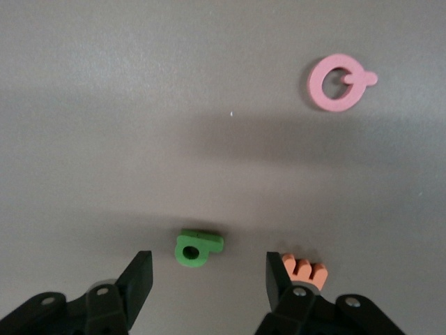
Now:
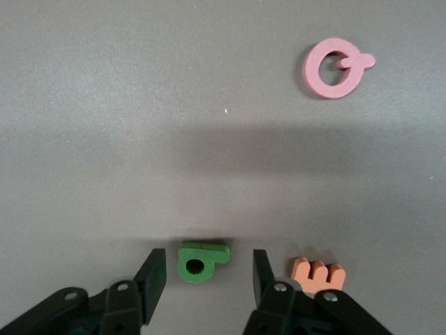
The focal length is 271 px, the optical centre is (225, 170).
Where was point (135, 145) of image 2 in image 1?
[145, 138]
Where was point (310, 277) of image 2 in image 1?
[295, 273]
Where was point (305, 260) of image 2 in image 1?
[292, 257]
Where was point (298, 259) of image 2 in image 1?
[286, 255]
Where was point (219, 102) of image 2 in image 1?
[226, 105]
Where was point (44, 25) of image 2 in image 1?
[70, 19]
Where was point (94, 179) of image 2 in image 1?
[106, 165]
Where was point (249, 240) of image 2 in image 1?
[243, 232]
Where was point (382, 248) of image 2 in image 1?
[366, 253]
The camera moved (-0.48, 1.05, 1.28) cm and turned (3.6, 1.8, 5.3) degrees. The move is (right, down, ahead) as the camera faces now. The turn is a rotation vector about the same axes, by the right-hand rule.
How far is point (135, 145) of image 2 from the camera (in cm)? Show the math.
Match in image 1: (145, 138)
Lens distortion: small
With the camera's turn undone = (145, 138) rotated by (-3.6, -1.8, -5.3) degrees = (134, 163)
Parallax in y = 163 − 145 = 18 px
Pixels from centre = 163 − 170 = -7 px
Depth = (focal length × move down − pixels from centre × move ahead) ÷ parallax = (271 × 1.05 − (-7) × 1.28) ÷ 18 = (284.55 − (-8.96)) ÷ 18 = 293.51 ÷ 18 = 16.3 cm
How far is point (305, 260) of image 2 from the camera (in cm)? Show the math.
Match in image 1: (292, 257)
Lens distortion: small
With the camera's turn undone = (292, 257) rotated by (-3.6, -1.8, -5.3) degrees = (293, 269)
Parallax in x = 293 − 305 = -12 px
Pixels from centre = 293 − 225 = 68 px
Depth = (focal length × move right − pixels from centre × move ahead) ÷ parallax = (271 × (-0.48) − 68 × 1.28) ÷ (-12) = (-130.08 − 87.04) ÷ (-12) = -217.12 ÷ (-12) = 18.1 cm
